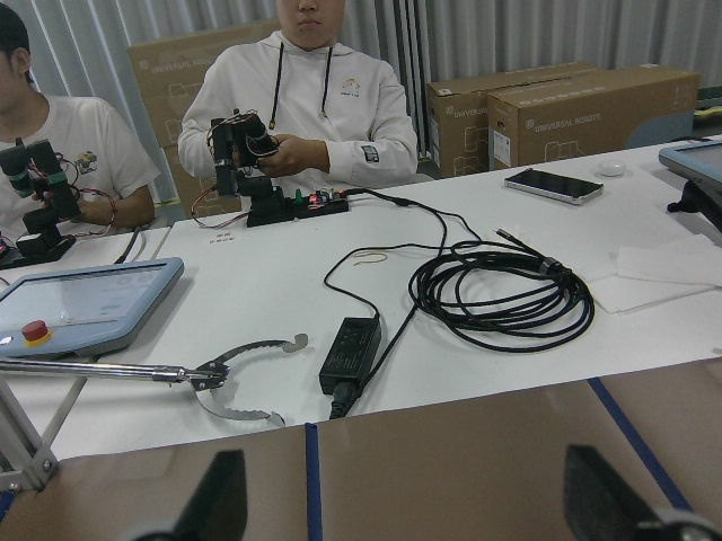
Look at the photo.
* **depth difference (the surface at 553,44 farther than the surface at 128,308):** 2.39 m.
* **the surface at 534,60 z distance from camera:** 3.16 m.
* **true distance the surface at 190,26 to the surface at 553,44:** 2.09 m.
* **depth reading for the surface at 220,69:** 1.32 m.
